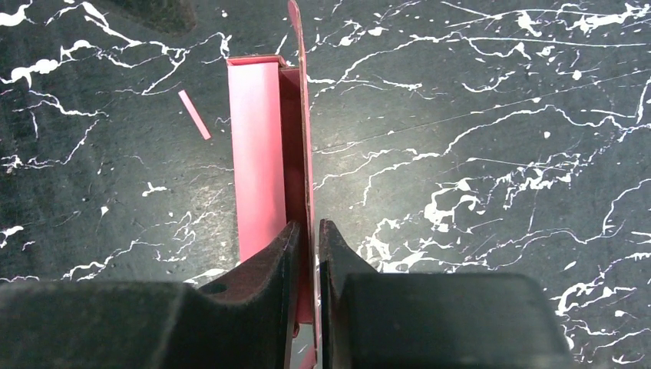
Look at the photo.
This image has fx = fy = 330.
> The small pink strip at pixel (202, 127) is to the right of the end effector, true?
No
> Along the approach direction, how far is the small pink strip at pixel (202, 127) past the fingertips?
9.1 cm
